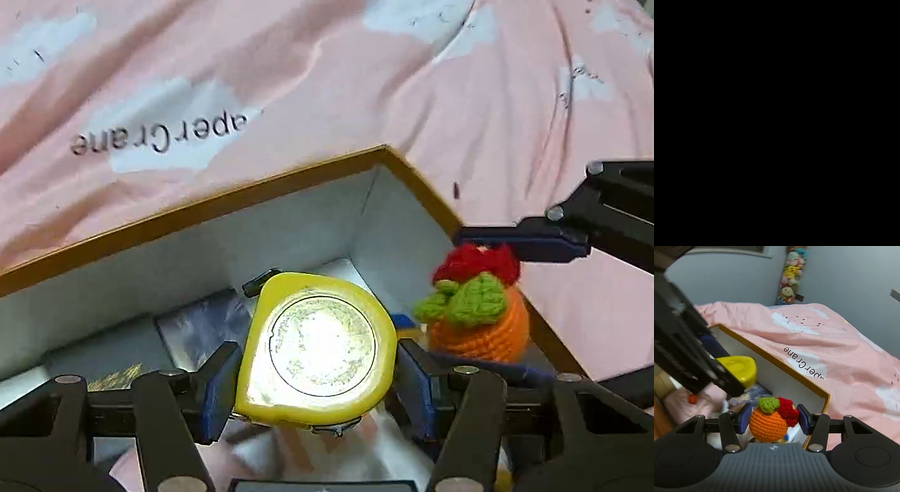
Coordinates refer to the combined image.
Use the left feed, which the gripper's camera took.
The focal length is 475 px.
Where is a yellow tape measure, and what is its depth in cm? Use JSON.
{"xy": [317, 355], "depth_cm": 13.7}
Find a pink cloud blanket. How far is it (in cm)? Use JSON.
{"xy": [193, 24], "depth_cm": 39.7}
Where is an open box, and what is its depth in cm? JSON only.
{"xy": [146, 226], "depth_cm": 22.0}
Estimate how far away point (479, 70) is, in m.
0.49
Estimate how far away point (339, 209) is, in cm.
30.4
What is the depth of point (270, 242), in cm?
29.1
